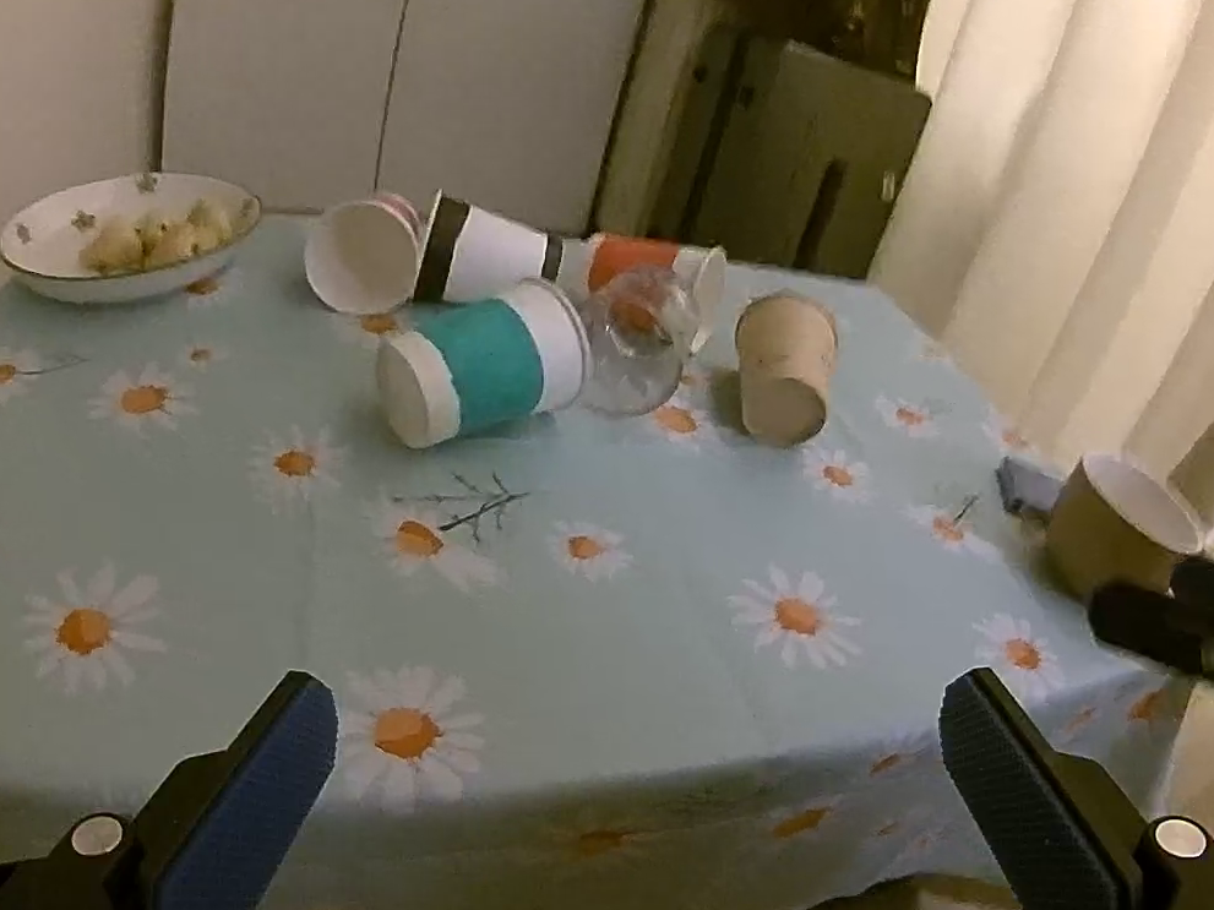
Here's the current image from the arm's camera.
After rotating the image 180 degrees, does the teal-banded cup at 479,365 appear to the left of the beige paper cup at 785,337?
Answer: no
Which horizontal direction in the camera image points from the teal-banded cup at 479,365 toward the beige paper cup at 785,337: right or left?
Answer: right
